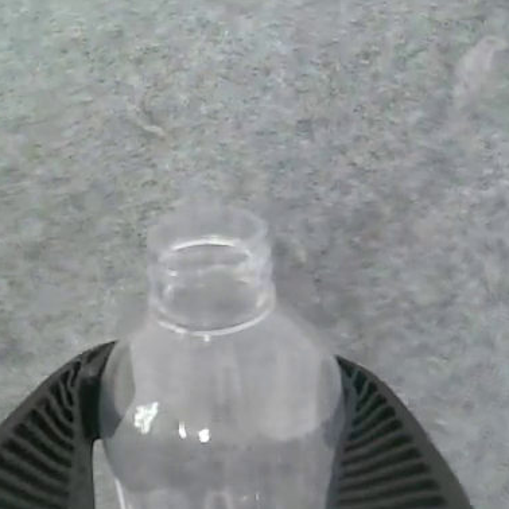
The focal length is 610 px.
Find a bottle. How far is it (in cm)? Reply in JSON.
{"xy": [221, 399], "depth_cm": 12.2}
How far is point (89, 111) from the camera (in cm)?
32.4
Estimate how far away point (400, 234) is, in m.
0.287
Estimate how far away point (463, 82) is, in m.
0.321
